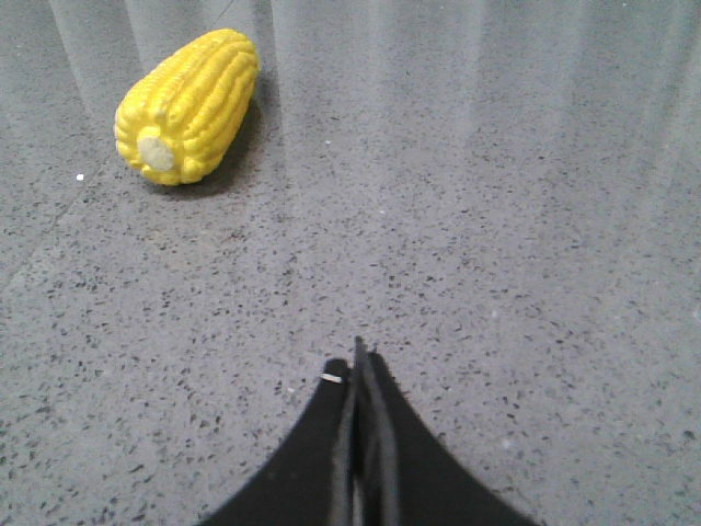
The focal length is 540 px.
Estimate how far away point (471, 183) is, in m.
0.27
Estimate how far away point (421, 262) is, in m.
0.22
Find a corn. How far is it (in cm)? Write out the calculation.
Pixel: (198, 104)
Edge pixels: (155, 68), (231, 144)
Size in pixels = sqrt((231 - 155)^2 + (144 - 68)^2) = 107 px
Actual size: about 5.3 cm
Distance from the camera = focal length * actual size / size in pixels = 540 * 5.3 / 107 = 26.7 cm
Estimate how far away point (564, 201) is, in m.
0.26
